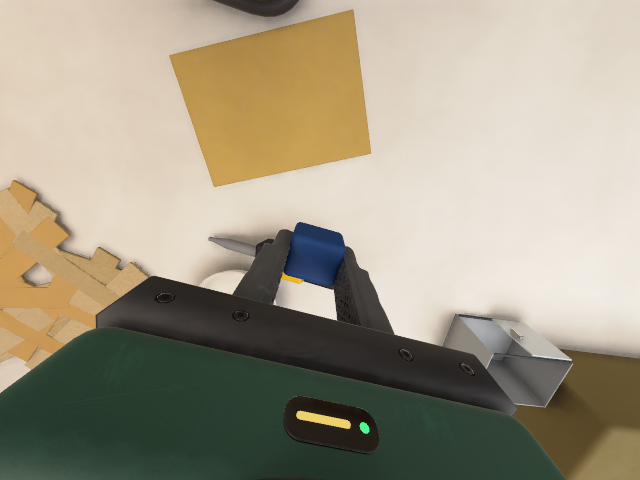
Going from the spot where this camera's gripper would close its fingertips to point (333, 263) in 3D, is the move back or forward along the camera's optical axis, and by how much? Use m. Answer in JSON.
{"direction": "back", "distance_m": 0.029}

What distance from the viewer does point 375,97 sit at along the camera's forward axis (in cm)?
44.6

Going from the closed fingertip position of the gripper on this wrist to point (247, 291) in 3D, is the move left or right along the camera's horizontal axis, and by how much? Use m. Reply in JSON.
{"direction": "left", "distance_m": 0.024}

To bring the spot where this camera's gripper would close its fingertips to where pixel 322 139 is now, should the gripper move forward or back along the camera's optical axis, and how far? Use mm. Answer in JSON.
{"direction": "forward", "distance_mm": 279}

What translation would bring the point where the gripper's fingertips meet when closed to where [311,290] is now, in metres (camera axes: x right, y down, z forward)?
(-0.016, 0.118, 0.394)

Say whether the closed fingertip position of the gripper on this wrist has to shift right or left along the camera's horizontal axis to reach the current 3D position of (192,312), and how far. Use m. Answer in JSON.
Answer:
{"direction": "left", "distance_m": 0.028}

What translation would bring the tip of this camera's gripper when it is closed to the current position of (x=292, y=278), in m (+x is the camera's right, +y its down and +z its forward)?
(-0.047, 0.065, 0.257)

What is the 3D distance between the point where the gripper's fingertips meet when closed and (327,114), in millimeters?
368

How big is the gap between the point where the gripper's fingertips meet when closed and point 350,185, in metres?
0.34

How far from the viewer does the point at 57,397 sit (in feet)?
0.12

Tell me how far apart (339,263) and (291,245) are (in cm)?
3.5

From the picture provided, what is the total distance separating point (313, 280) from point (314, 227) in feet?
0.13

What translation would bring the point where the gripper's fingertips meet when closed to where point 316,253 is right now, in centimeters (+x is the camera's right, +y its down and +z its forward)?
(0.3, 0.0, -3.1)

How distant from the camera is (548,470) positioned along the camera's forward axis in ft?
0.16

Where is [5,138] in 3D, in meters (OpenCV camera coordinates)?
(-0.631, -0.204, 0.463)

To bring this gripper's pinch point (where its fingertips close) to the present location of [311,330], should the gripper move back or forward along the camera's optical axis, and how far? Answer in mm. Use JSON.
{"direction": "back", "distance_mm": 118}

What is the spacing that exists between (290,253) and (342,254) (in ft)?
0.11

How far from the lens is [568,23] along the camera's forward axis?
411 millimetres

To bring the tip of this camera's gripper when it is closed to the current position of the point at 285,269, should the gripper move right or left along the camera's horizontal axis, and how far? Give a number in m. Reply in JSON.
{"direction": "left", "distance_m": 0.018}

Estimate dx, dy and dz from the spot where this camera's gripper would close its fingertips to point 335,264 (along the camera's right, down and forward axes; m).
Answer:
(0.016, 0.007, -0.029)
